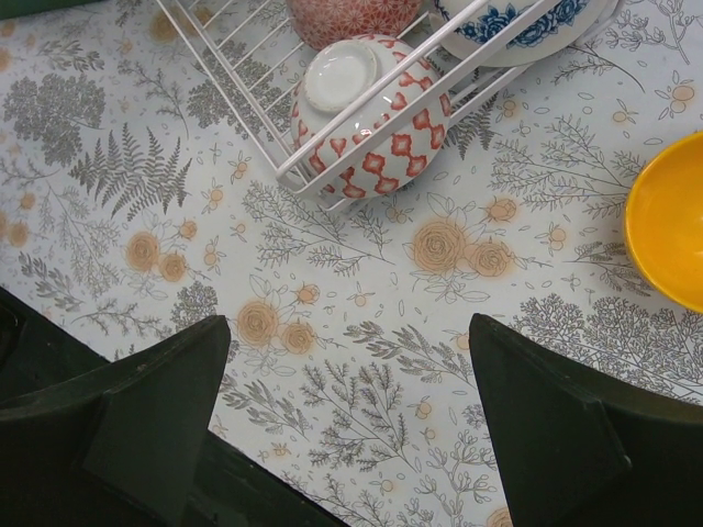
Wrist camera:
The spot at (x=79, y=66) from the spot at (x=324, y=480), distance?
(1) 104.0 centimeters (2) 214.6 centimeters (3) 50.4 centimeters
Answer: 3
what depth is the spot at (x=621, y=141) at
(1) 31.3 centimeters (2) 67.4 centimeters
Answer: 1
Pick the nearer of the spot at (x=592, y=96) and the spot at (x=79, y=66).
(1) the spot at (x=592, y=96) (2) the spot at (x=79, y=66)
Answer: 1
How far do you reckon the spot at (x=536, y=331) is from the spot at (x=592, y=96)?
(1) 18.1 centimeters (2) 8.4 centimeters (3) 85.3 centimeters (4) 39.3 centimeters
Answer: 1
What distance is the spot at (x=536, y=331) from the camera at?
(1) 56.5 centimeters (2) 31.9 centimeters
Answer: 2
